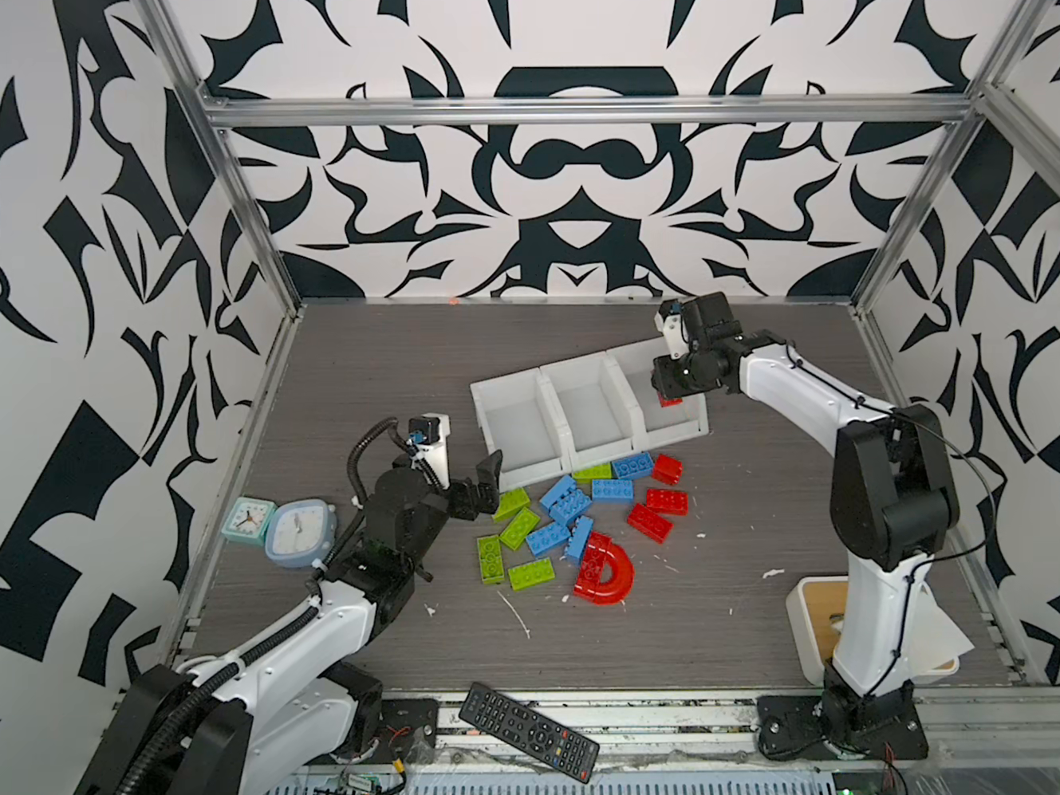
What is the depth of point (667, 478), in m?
0.975
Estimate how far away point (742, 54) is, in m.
0.908
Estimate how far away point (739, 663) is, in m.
0.816
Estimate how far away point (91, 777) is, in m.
0.417
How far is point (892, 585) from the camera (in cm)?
57.2
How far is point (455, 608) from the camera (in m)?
0.856
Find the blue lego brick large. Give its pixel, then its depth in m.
(565, 501), 0.931 m
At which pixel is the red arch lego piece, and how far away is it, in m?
(605, 574), 0.880 m
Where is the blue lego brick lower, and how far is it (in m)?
(542, 540), 0.898 m
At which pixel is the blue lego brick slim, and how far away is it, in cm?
(581, 526), 90.4 cm
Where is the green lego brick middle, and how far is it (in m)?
(526, 520), 0.939 m
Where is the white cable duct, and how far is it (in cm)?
(703, 789), 72.2 cm
